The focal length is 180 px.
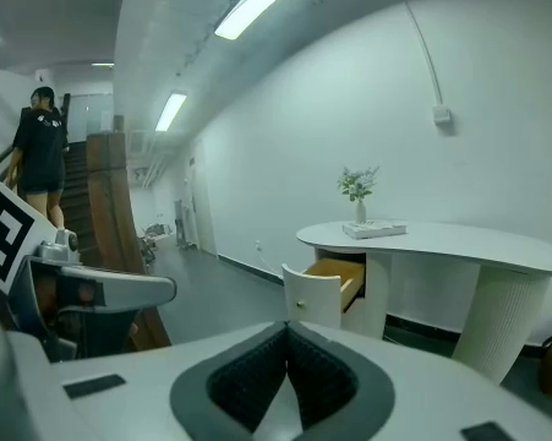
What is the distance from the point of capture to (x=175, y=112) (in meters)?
2.492

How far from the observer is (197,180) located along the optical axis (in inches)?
133.60

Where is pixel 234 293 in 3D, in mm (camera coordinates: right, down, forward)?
(-470, 811, 1966)

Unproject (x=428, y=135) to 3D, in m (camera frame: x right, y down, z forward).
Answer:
(0.945, -0.542, 0.900)

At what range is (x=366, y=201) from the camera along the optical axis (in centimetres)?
126.3

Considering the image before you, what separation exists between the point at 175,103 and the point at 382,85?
8.677 feet

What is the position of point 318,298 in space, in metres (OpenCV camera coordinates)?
(0.153, 0.279, 0.622)

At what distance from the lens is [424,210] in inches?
38.65

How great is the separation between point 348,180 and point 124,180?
1.200 m

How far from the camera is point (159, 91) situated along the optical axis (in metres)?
2.312

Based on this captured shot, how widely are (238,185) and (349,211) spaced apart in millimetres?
1553

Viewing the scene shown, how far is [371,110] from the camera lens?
1.144m

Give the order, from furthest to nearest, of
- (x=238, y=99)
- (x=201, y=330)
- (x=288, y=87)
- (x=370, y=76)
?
1. (x=238, y=99)
2. (x=288, y=87)
3. (x=201, y=330)
4. (x=370, y=76)

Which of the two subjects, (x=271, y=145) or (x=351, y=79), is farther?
(x=271, y=145)

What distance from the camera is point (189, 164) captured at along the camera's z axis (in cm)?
367.1

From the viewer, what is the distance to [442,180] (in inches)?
34.71

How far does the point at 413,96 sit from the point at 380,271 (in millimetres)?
1148

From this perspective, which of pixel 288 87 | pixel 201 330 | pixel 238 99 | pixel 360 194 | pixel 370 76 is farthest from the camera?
pixel 238 99

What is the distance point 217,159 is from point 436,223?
9.239ft

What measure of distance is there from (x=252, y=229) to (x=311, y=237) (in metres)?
1.407

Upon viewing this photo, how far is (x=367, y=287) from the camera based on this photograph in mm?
799

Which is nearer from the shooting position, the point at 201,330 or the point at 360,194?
the point at 360,194

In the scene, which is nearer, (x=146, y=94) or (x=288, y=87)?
(x=288, y=87)
